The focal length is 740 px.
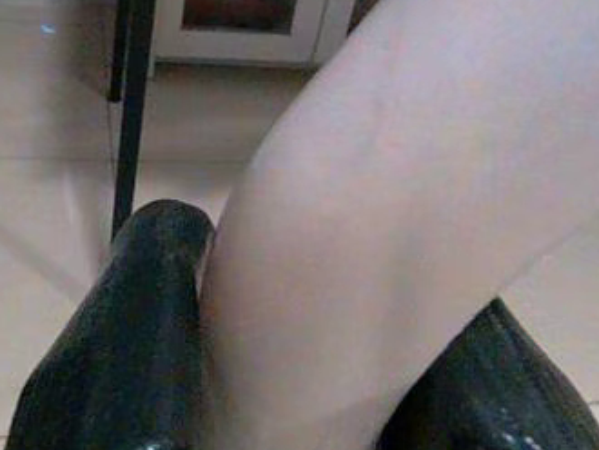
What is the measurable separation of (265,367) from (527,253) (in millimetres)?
24

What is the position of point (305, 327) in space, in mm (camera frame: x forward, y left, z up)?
(63, 0, -8)

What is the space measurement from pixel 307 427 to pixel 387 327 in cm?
1.2

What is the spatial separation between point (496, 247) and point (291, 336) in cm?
1.8

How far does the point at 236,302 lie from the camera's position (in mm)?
66

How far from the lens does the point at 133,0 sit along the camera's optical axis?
72.7 cm

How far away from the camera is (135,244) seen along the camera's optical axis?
7.3 centimetres

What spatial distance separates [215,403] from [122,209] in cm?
78.1

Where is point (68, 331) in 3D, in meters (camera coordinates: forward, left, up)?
(0.063, 0.020, -0.009)

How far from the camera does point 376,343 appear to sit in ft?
0.206

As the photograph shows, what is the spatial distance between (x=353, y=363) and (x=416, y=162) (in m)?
0.018

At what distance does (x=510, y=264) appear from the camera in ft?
0.210

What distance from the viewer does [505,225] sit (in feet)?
0.200

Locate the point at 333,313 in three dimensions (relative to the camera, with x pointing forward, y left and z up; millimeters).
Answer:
(62, -3, -7)

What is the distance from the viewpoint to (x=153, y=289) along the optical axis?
2.52 inches

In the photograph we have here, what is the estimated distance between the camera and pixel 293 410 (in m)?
0.067

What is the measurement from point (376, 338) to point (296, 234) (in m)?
0.011

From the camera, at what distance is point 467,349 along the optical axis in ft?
0.210
